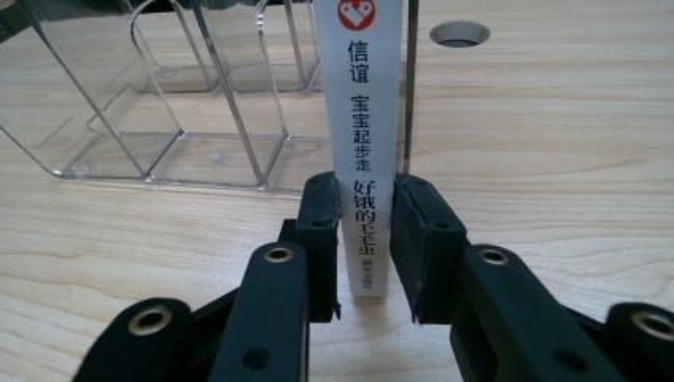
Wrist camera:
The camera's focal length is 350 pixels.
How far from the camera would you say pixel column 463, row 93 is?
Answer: 243 millimeters.
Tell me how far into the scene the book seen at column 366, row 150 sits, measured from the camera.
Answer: 88 millimeters.
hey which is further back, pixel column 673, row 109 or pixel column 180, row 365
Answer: Pixel column 673, row 109.
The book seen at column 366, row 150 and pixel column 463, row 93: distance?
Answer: 184 millimeters.
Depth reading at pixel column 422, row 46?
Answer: 293 millimeters.
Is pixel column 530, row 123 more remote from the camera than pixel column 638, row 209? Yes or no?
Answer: Yes.
